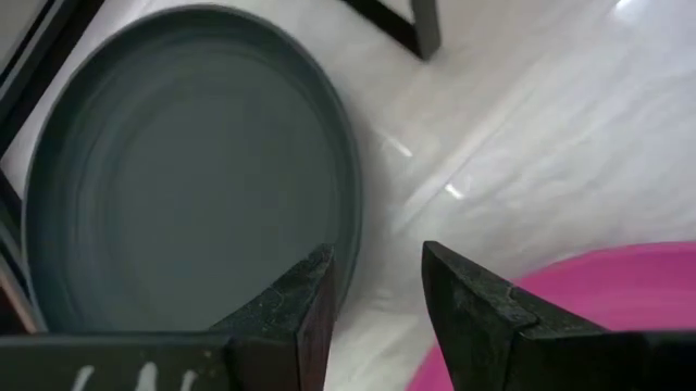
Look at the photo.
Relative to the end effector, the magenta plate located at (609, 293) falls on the right.
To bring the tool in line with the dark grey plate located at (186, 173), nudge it left.
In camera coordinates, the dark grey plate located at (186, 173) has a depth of 20 cm.
